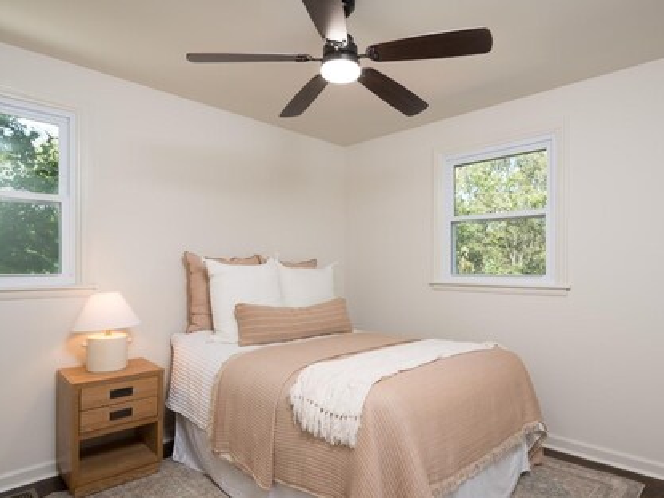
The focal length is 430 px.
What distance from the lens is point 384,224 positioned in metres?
4.00

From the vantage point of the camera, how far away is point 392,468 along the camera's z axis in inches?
60.5

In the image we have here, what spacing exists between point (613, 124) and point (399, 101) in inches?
58.6

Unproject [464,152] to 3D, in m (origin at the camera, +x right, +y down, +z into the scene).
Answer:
(1.08, -0.76, 3.43)

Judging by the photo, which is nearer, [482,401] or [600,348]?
[482,401]

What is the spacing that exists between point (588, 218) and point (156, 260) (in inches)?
116

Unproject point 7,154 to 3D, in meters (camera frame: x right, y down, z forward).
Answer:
(-1.87, -0.53, 2.63)

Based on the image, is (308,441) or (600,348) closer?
(308,441)

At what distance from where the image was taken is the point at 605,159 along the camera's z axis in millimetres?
2653

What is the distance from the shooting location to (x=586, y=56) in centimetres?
247

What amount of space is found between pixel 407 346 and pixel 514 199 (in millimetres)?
1518

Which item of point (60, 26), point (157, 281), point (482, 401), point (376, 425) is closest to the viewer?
point (376, 425)

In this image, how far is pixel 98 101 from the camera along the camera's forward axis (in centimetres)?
291

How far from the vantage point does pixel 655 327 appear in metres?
2.39

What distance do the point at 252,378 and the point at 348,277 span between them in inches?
91.6

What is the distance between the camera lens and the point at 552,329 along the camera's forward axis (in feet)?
9.23

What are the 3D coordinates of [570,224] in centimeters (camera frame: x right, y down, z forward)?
(161, -15, 278)

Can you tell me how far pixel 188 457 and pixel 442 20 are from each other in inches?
115

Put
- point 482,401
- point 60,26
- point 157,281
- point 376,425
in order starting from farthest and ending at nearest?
1. point 157,281
2. point 60,26
3. point 482,401
4. point 376,425

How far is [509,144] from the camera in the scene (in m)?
3.17

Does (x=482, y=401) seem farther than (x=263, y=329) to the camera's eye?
No

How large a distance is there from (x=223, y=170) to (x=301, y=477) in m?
2.48

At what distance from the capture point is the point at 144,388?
2525 millimetres
